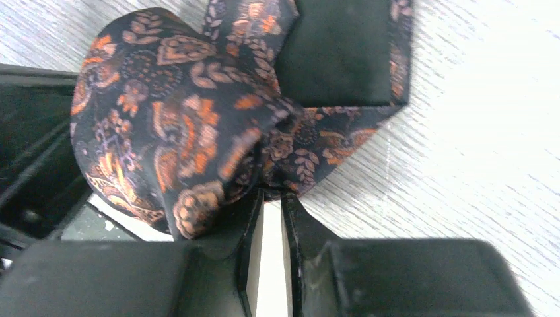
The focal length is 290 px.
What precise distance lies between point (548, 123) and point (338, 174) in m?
0.081

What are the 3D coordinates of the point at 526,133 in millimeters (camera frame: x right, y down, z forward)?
(95, -11, 107)

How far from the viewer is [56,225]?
4.36 inches

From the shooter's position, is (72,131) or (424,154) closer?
(72,131)

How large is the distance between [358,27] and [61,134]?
0.122 metres

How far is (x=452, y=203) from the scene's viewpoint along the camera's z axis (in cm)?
12.8

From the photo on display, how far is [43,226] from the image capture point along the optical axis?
4.30 inches

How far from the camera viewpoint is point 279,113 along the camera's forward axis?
7.6 cm

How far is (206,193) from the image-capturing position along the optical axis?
7.5 centimetres

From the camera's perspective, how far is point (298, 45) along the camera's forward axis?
0.114 metres

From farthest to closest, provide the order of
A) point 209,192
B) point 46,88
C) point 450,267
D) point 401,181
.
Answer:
point 401,181 > point 46,88 > point 209,192 > point 450,267

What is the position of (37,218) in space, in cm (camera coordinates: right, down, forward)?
(-9.3, 2.2, 11.0)

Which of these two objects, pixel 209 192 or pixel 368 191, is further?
pixel 368 191

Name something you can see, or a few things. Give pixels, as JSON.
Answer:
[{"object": "tie", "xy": [178, 119]}]

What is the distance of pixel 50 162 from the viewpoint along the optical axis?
110mm

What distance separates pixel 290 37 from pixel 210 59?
43mm

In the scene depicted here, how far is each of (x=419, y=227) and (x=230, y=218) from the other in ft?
0.307

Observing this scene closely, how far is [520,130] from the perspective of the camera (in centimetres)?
10.8
